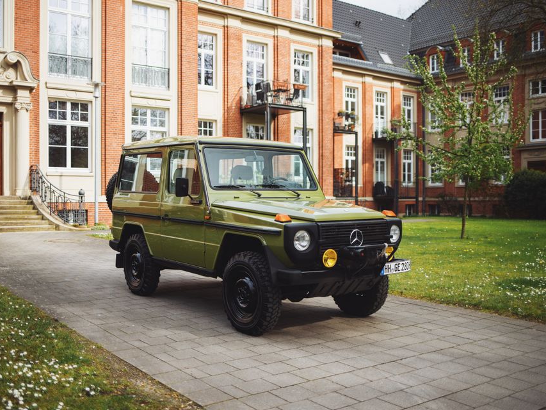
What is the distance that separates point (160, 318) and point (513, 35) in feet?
41.5

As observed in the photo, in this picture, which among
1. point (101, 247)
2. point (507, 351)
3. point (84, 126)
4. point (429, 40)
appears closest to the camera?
point (507, 351)

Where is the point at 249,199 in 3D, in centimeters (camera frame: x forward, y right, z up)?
(635, -27, 6)

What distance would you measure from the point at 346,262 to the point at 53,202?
1690cm

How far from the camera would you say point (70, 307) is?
7.05 meters

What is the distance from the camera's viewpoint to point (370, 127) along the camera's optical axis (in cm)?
3565

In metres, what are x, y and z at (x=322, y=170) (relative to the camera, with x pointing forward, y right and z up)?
(29.71, 2.63, 1.86)

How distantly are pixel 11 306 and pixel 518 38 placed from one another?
13.7 metres

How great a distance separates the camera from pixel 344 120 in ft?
110

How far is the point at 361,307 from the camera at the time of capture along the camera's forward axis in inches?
267

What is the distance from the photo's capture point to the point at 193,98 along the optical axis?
24.5 meters

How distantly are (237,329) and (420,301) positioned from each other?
3.18 meters

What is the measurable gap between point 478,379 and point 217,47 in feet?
77.6

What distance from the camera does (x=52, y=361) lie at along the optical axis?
181 inches

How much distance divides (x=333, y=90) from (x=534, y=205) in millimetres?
13039

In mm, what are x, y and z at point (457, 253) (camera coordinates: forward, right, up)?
(13331, 4396, -1153)

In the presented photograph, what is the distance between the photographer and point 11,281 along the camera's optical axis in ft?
29.0

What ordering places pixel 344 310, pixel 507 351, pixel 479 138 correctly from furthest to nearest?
1. pixel 479 138
2. pixel 344 310
3. pixel 507 351

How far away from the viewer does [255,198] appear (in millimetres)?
6396

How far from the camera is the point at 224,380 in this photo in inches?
175

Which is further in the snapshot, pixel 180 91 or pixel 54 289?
pixel 180 91

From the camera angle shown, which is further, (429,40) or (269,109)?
(429,40)

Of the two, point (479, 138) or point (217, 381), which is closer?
point (217, 381)
